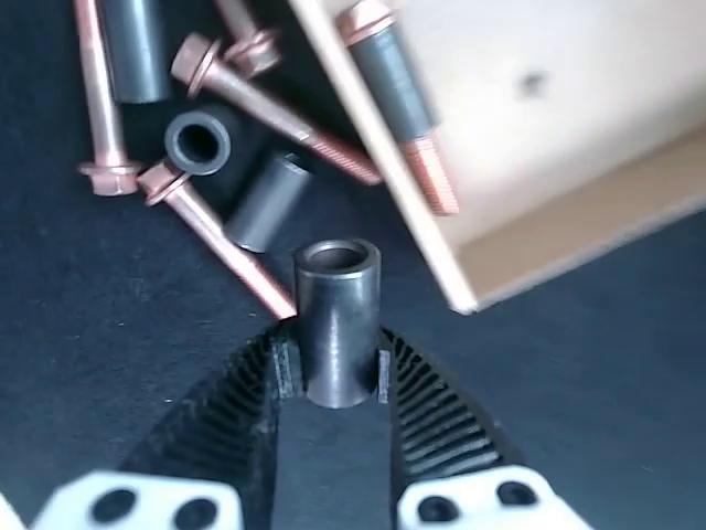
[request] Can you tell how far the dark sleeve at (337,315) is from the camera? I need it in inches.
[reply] 4.5 in
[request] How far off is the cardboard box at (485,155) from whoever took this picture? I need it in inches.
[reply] 7.1 in
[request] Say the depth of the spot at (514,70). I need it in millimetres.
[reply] 168 mm
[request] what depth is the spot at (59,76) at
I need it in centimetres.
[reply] 15.9 cm
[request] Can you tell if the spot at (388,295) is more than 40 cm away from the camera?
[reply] No
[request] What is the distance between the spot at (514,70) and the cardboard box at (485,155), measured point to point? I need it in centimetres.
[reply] 2.9 cm
